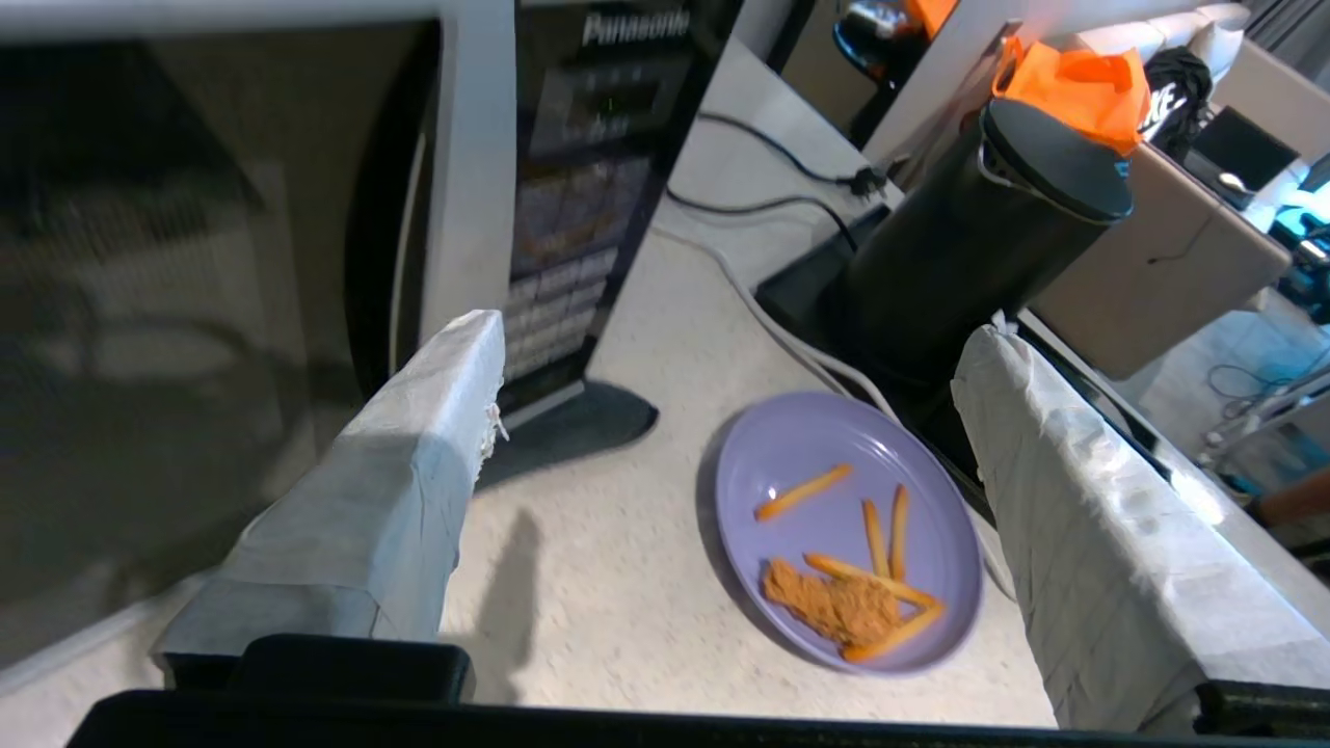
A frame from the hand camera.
Prompt: Would panning the wrist camera slightly right bring the microwave at (312, 175) nearer the image centre?
(a) no
(b) yes
Response: a

Prompt: Where would the microwave at (312, 175) land, bottom or top, once the image is given a quarter-turn clockwise?
(a) top
(b) bottom
Response: a

